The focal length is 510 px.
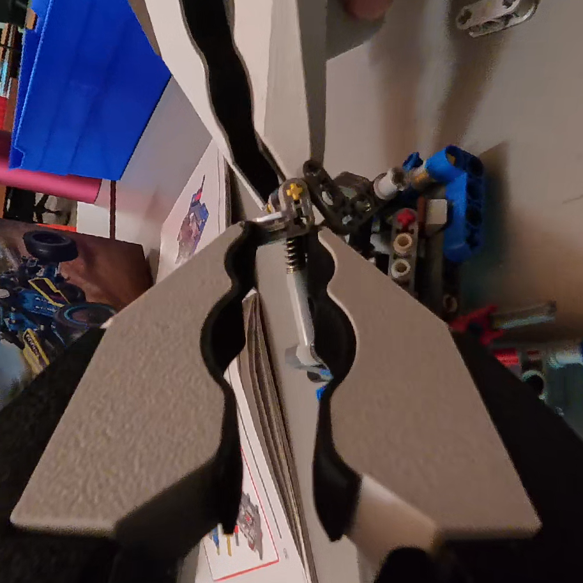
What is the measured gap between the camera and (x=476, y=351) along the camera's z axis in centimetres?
9.3

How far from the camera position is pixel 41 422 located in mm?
77

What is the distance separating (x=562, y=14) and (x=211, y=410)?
0.147 m

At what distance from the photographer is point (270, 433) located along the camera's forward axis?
22.5 centimetres

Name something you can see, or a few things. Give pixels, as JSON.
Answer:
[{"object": "black coil spring", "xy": [300, 288]}]

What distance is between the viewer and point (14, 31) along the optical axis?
3955mm

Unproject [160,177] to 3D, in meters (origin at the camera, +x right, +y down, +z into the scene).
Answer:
(-0.110, -0.095, 0.423)

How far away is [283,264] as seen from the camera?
0.818 feet

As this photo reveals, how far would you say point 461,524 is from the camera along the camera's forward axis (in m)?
0.065

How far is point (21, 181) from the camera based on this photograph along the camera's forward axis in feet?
1.880

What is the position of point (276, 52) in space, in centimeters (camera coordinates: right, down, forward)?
(-0.4, -6.2, 13.4)

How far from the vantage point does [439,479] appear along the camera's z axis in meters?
0.071
